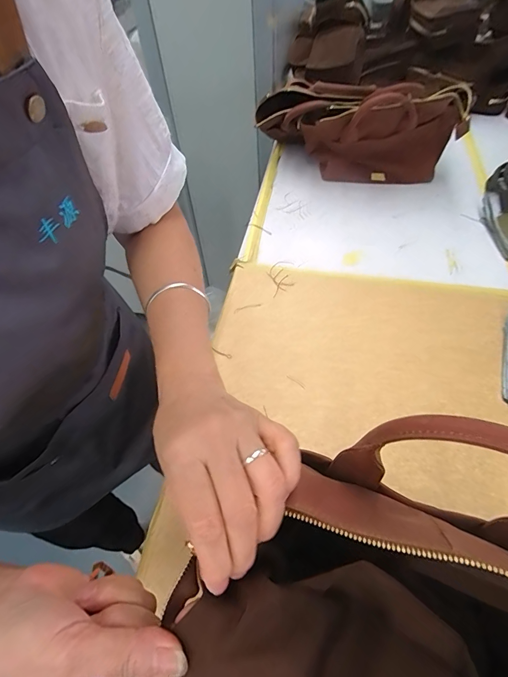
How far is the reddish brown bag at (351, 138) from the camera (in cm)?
71.5
